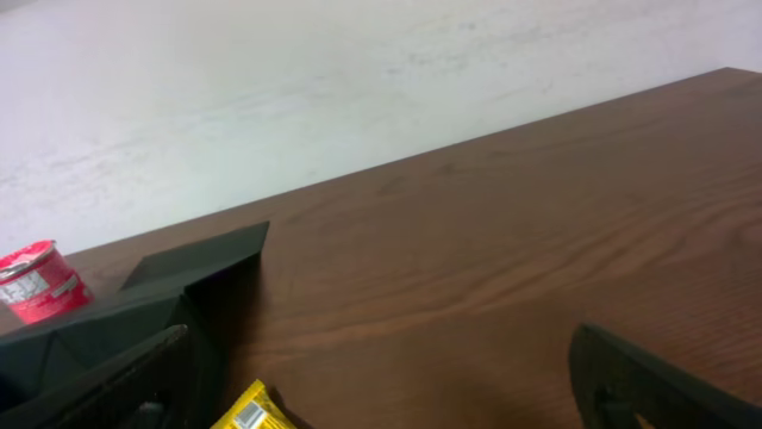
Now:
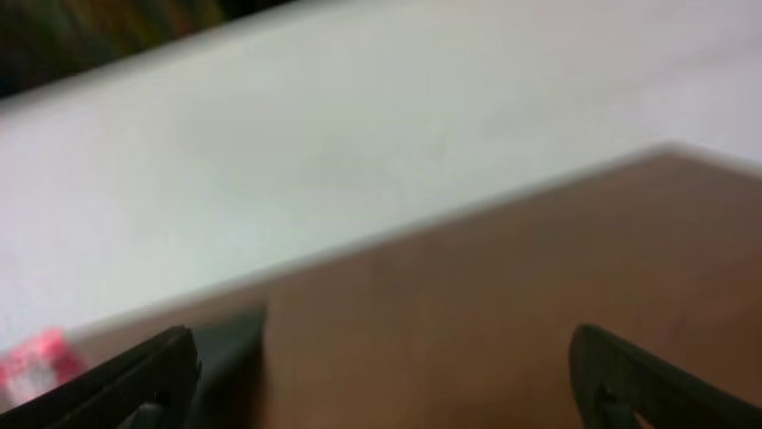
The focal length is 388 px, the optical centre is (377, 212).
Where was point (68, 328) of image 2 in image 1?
[72, 244]
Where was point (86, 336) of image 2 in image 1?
[88, 251]
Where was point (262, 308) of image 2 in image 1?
[266, 223]
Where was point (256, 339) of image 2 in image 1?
[257, 251]
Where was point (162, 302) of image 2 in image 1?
[164, 221]
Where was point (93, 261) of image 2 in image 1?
[92, 175]
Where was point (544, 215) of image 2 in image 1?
[577, 138]
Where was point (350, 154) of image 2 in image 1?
[363, 63]
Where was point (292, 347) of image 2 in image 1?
[291, 263]
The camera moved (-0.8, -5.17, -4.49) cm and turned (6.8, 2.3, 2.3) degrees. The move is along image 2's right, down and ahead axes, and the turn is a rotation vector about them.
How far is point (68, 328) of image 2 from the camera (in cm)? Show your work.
Match in image 1: (72, 244)
Lens distortion: small
Corrected for the turn = (72, 244) rotated by (-6.8, -2.3, -2.3) degrees = (42, 306)
Shift in x = 42 − 68 = -26 px
Pixels from centre = 42 − 377 = -335 px
Depth = (focal length × move right − pixels from centre × move ahead) ÷ shift = (388 × (-0.8) − (-335) × (-4.49)) ÷ (-26) = (-310.4 − 1504.15) ÷ (-26) = -1814.55 ÷ (-26) = 69.8 cm
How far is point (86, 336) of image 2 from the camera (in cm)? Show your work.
Match in image 1: (88, 251)
Lens distortion: small
Corrected for the turn = (88, 251) rotated by (-6.8, -2.3, -2.3) degrees = (59, 313)
Shift in x = 59 − 86 = -27 px
Pixels from centre = 59 − 377 = -318 px
Depth = (focal length × move right − pixels from centre × move ahead) ÷ shift = (388 × (-0.8) − (-318) × (-4.49)) ÷ (-27) = (-310.4 − 1427.82) ÷ (-27) = -1738.22 ÷ (-27) = 64.4 cm
